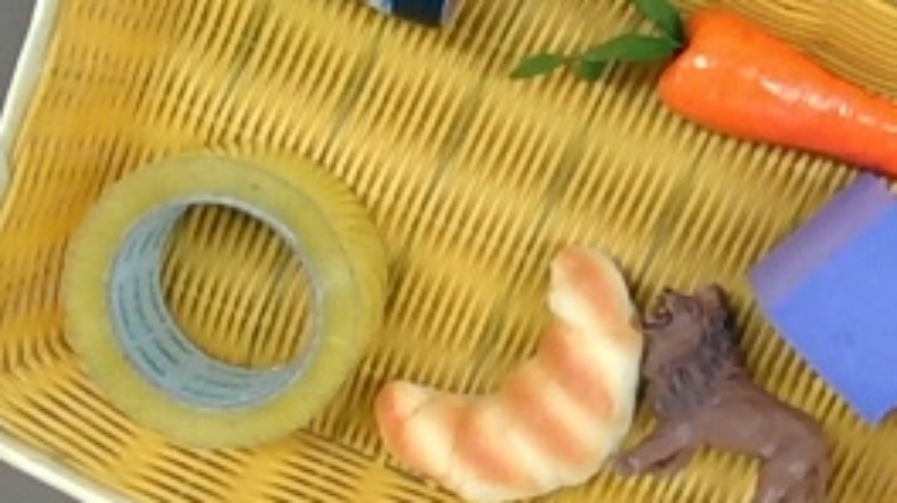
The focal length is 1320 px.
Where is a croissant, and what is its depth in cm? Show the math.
Location: (538, 436)
Endpoints: (430, 475), (635, 317)
Size in pixels = √((635 − 430)² + (475 − 317)²) = 259 px
Physical size ≈ 10.2 cm
Distance from the camera = focal length × physical size ÷ size in pixels = 1320 × 10.2 ÷ 259 = 52.0 cm
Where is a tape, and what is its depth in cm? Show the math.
Location: (205, 402)
Endpoints: (66, 300), (382, 300)
Size in pixels = 382 − 66 = 316 px
Physical size ≈ 11.7 cm
Distance from the camera = focal length × physical size ÷ size in pixels = 1320 × 11.7 ÷ 316 = 48.9 cm
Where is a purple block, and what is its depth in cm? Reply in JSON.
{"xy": [864, 287], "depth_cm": 46.5}
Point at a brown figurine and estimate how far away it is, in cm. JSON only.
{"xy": [705, 402], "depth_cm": 50.6}
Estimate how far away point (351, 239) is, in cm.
49.2
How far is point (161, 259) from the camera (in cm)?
53.4
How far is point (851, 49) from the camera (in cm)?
48.6
